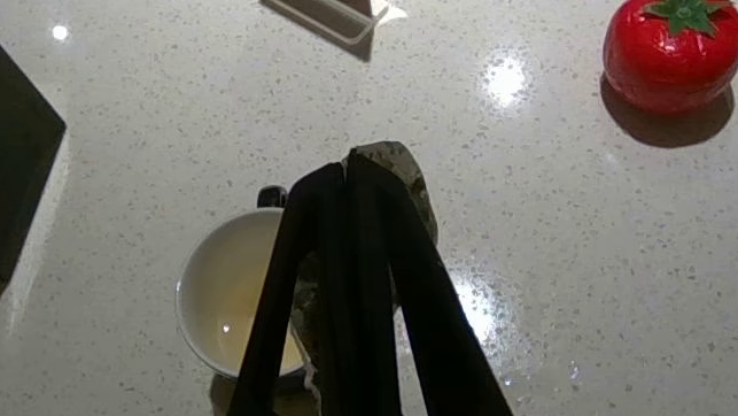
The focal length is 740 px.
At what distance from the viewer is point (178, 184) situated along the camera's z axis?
1.696 ft

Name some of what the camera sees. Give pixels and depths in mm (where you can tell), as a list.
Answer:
- cup [232, 292]: 395 mm
- tea bag [413, 178]

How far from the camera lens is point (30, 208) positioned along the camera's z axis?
1.676 feet

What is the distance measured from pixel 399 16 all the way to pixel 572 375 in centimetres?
28.1

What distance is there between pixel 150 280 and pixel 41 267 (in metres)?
0.086

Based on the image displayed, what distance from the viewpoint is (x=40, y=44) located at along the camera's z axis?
590 millimetres

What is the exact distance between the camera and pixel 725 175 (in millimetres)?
465

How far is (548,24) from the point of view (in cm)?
53.0

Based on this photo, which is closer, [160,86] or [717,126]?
[717,126]

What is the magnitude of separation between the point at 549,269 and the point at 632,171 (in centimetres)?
8.3

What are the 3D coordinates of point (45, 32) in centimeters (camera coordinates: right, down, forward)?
(-27.2, -14.7, 59.4)

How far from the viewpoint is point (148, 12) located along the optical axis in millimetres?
587

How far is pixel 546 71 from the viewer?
20.22 inches

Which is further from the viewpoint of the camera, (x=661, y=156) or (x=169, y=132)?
(x=169, y=132)

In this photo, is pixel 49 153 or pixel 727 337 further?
pixel 49 153

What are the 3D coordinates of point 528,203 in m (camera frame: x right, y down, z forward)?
(0.098, -0.002, 0.473)

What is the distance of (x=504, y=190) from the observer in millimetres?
479

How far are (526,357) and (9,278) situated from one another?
352 millimetres
